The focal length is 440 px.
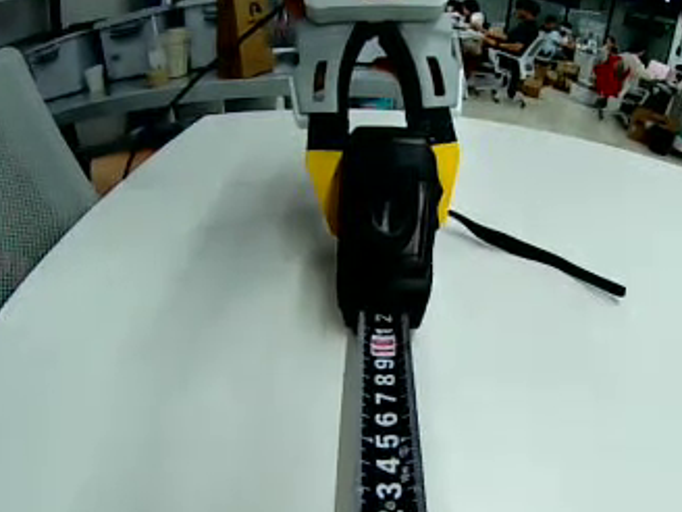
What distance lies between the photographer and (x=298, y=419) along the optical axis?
0.172 meters

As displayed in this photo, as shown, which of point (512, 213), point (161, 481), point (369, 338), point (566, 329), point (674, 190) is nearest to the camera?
point (161, 481)

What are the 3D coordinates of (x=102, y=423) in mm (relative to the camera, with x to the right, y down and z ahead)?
(-111, 68, 168)

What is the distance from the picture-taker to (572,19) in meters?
4.627

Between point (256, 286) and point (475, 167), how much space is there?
269mm

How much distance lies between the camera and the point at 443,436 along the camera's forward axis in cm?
16.3

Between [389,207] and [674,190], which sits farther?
[674,190]

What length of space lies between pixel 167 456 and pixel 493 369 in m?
0.153

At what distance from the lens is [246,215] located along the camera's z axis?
326 millimetres

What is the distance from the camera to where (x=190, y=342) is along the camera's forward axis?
8.33 inches

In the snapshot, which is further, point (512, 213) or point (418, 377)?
point (512, 213)

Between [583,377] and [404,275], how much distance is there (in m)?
0.104

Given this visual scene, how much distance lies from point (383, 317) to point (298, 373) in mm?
47

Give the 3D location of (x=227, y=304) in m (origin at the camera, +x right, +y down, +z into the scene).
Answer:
(-0.063, 0.025, 0.237)

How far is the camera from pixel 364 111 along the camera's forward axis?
591 mm

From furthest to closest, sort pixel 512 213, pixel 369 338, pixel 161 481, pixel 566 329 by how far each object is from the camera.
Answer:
1. pixel 512 213
2. pixel 566 329
3. pixel 369 338
4. pixel 161 481

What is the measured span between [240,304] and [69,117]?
122.1 centimetres

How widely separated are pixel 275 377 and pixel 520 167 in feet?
1.185

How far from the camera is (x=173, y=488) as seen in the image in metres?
0.143

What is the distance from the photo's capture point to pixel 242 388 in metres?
0.186

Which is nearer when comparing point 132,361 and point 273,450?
point 273,450

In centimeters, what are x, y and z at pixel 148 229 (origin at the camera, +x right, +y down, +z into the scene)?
(-14.8, -2.6, 31.7)

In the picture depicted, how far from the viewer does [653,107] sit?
3.848 m
